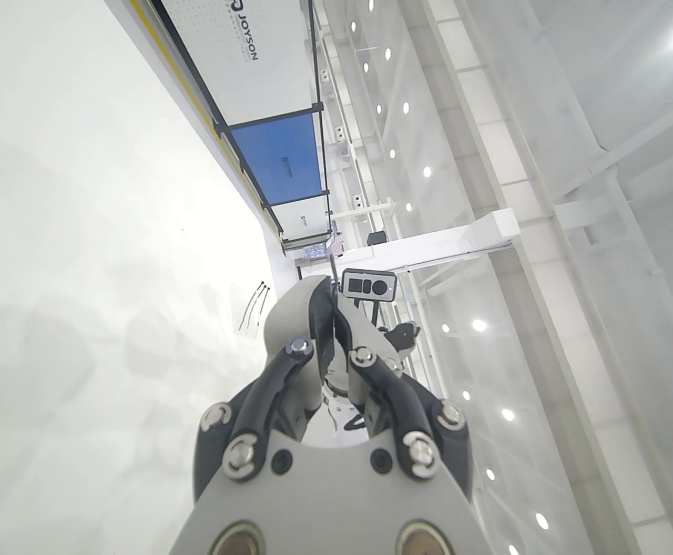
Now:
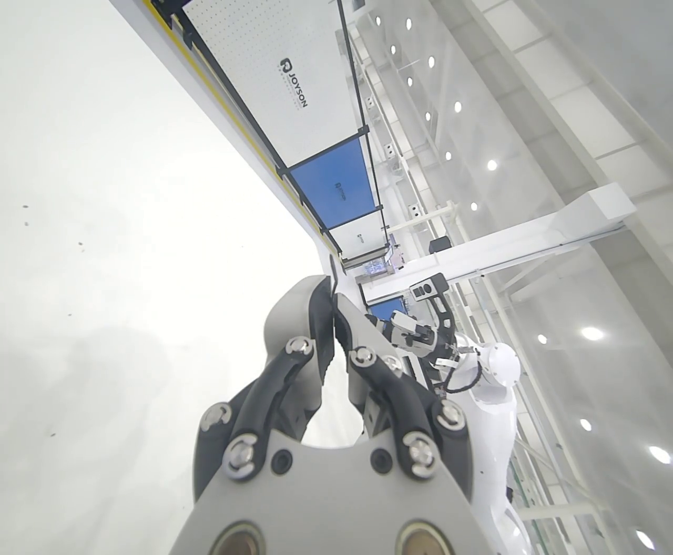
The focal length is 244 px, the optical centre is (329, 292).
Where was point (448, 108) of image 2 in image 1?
[398, 106]
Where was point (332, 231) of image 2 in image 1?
[274, 208]
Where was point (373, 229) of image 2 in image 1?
[317, 213]
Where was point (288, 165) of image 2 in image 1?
[228, 122]
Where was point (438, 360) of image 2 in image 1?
hidden
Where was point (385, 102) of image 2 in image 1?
[340, 81]
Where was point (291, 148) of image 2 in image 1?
[234, 105]
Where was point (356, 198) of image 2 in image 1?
[303, 177]
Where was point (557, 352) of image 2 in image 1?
[454, 339]
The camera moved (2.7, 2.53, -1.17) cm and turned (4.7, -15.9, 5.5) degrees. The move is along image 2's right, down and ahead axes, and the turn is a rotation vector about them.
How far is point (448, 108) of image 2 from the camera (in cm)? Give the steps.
In image 1: (398, 106)
Lens distortion: small
Corrected for the turn = (398, 106) rotated by (-4.7, 15.9, -5.5) degrees = (453, 108)
Parallax in x = 453 - 448 = 5 px, too small to triangulate
Estimated depth ~ 414.2 cm
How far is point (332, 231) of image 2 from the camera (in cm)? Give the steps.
In image 1: (274, 208)
Lens distortion: small
Corrected for the turn = (274, 208) rotated by (-4.7, 15.9, -5.5) degrees = (337, 234)
Parallax in x = 337 - 332 = 5 px, too small to triangulate
Estimated depth ~ 323.4 cm
